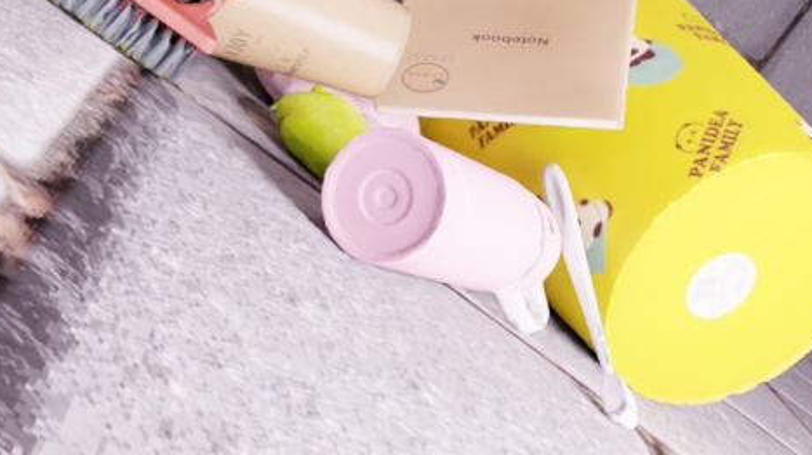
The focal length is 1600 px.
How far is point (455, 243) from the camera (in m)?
0.789
